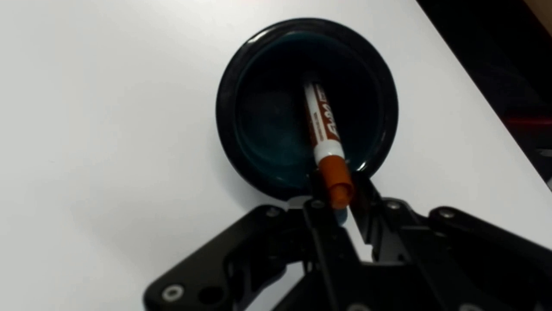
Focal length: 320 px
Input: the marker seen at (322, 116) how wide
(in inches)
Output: roughly 0.6 in
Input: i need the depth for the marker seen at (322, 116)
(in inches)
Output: roughly 7.0 in
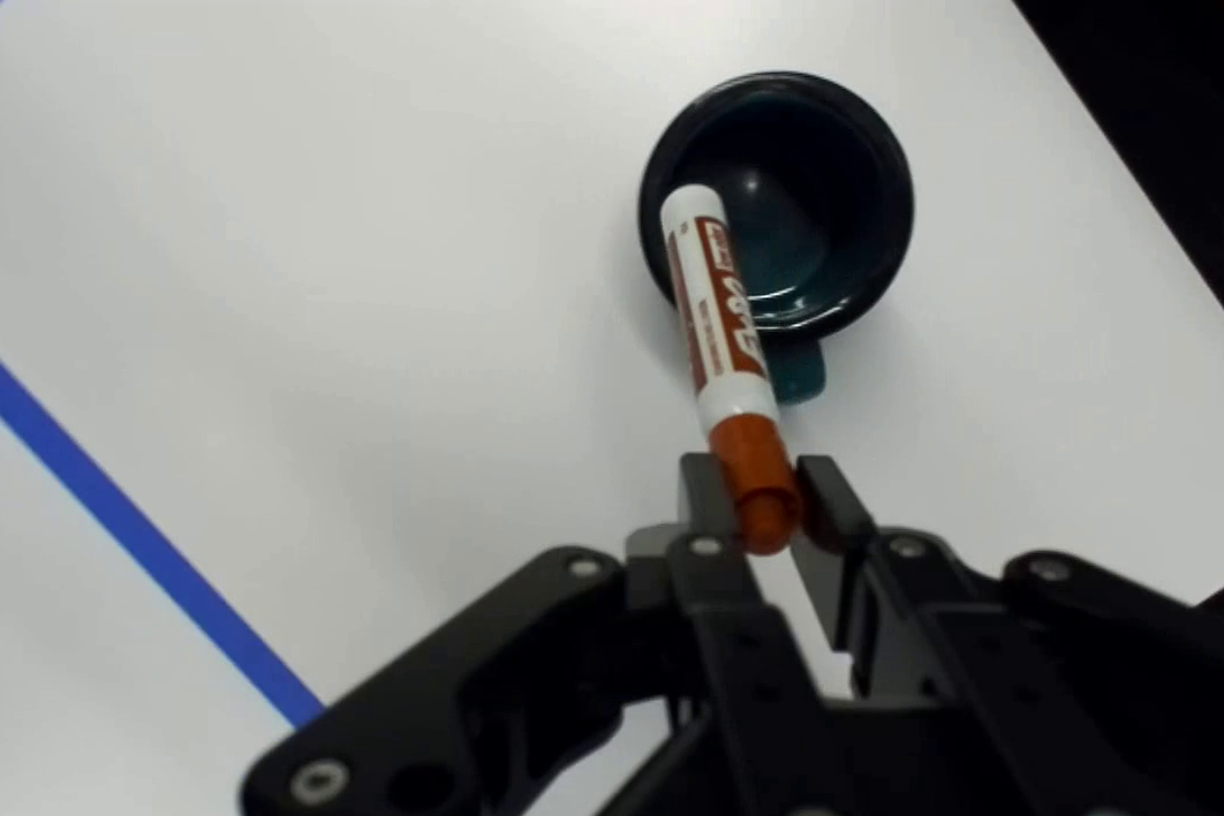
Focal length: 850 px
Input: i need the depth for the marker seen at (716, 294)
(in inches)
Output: roughly 8.4 in
